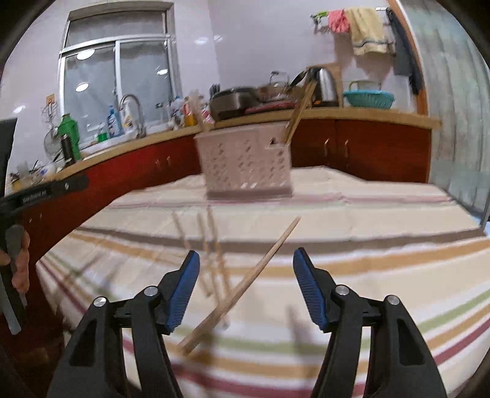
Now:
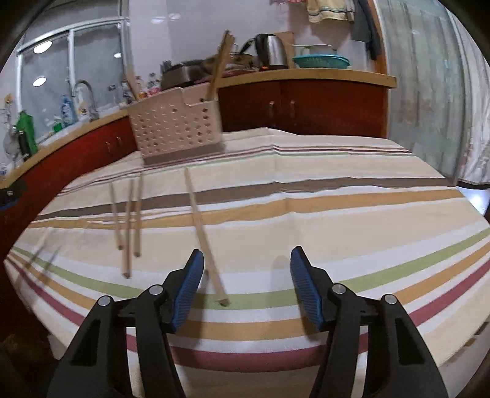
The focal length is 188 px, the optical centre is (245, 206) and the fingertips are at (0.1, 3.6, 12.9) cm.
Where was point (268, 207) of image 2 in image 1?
[350, 265]
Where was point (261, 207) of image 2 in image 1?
[345, 264]
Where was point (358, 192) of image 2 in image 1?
[417, 250]
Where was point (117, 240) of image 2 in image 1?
[202, 285]
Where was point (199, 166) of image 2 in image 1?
[273, 211]
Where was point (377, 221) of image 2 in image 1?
[431, 277]
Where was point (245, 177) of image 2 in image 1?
[322, 230]
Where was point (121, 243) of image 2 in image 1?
[209, 290]
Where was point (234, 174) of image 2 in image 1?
[311, 225]
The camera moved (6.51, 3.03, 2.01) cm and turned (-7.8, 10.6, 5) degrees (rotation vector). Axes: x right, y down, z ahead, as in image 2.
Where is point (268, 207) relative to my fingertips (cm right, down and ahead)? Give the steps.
Same point in image 1: (350, 265)
Lens distortion: too large to triangulate
Depth by eye ≈ 18.8 cm
Right of the camera = (x - centre x) × depth / focal length = (268 - 245) × 18.8 / 188 = 2.3 cm
Down from the camera = (y - centre y) × depth / focal length = (207 - 206) × 18.8 / 188 = 0.1 cm
From the fingertips = (right, down, depth) - fingertips = (2.3, 0.1, 18.8) - (0.1, 3.6, 12.9) = (2.2, -3.5, 5.9) cm
Between the fingers? no
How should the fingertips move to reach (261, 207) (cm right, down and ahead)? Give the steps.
Same point in image 1: (345, 264)
Lens distortion: too large to triangulate
Depth by eye ≈ 19.1 cm
Right of the camera = (x - centre x) × depth / focal length = (261 - 245) × 19.1 / 188 = 1.6 cm
Down from the camera = (y - centre y) × depth / focal length = (207 - 206) × 19.1 / 188 = 0.1 cm
From the fingertips = (right, down, depth) - fingertips = (1.6, 0.1, 19.1) - (0.1, 3.6, 12.9) = (1.5, -3.5, 6.2) cm
Between the fingers? no
